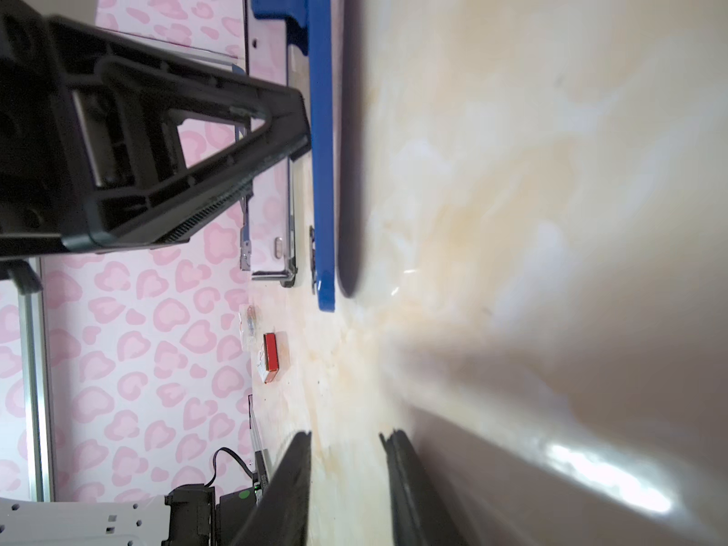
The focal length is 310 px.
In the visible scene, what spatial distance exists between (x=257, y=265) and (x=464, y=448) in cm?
16.6

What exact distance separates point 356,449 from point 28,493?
0.857 meters

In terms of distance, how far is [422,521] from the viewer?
0.062 metres

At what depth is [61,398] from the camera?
0.590 meters

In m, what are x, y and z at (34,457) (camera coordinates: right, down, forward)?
(-0.635, 0.332, 0.550)

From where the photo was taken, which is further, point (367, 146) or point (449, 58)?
point (367, 146)

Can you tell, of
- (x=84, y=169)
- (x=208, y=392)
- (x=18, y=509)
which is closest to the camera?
(x=84, y=169)

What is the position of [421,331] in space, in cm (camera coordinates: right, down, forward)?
(1.6, 1.6, 9.1)

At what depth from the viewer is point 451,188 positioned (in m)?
0.075

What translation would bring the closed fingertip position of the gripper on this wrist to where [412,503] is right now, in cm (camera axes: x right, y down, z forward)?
(1.7, -0.4, -2.7)

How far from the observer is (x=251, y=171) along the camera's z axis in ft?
0.379

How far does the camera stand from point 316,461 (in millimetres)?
203

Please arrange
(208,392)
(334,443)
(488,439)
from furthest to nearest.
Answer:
(208,392), (334,443), (488,439)

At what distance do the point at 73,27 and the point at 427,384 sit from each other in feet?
0.484

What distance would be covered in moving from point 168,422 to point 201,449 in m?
0.100

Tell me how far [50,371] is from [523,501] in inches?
33.61

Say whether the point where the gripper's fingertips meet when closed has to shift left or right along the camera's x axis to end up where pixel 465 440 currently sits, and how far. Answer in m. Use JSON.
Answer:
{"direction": "right", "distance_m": 0.031}

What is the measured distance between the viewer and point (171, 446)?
676mm

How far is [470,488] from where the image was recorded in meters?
0.076

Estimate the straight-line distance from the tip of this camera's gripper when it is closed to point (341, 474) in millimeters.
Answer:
82

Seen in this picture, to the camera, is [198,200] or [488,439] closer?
[488,439]

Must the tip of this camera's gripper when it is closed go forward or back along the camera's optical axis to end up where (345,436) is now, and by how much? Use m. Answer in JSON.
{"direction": "forward", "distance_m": 0.058}

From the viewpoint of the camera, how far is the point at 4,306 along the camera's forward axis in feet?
1.802

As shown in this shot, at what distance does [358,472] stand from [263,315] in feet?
1.074

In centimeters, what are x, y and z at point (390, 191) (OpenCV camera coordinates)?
(0.8, -2.5, 10.1)

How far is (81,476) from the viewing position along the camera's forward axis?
60.6 cm

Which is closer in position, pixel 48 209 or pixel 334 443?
pixel 48 209
